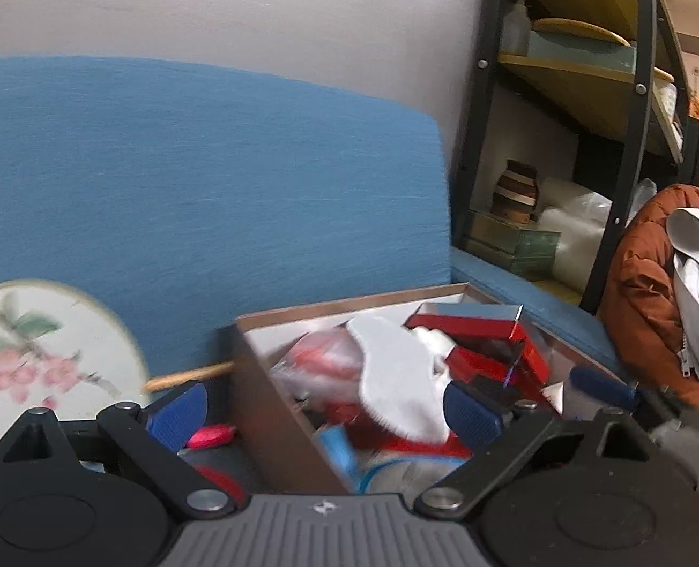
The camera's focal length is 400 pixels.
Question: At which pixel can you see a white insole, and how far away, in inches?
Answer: (396, 380), 10 inches

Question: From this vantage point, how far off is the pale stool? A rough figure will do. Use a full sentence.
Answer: I can't see the pale stool here.

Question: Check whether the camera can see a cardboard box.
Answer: Yes

